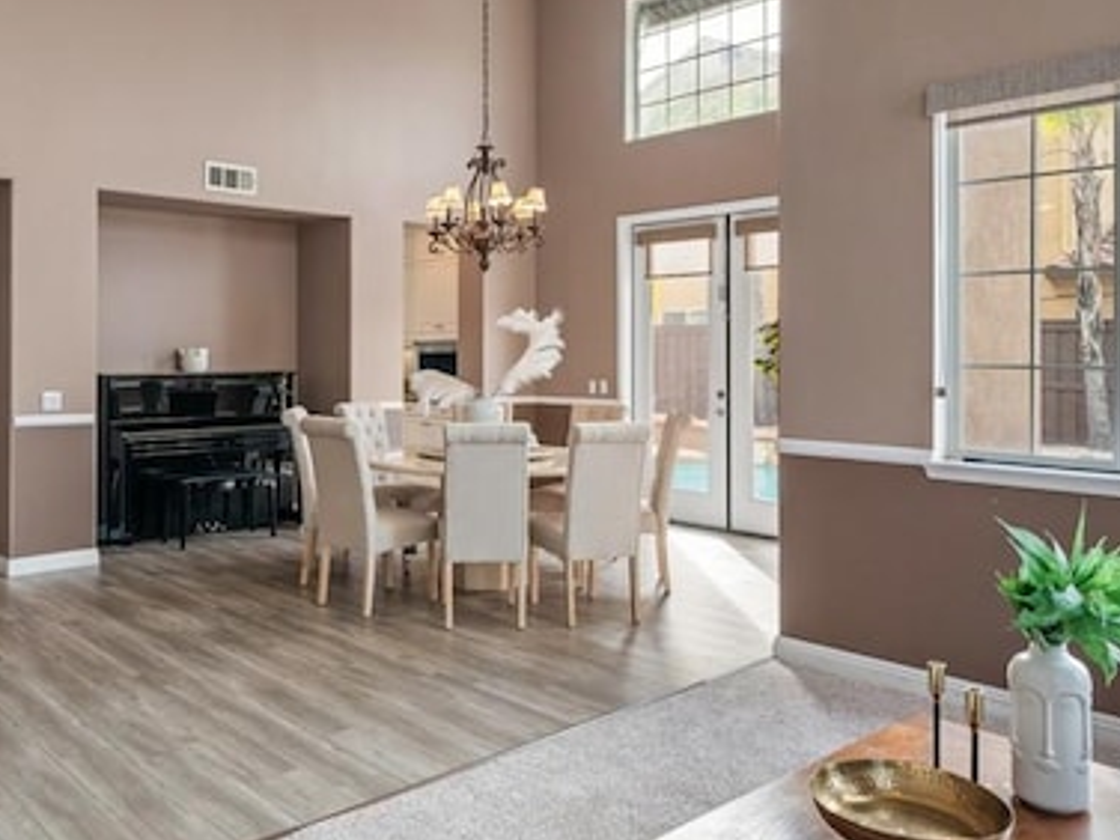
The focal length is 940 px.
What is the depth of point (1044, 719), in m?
1.789
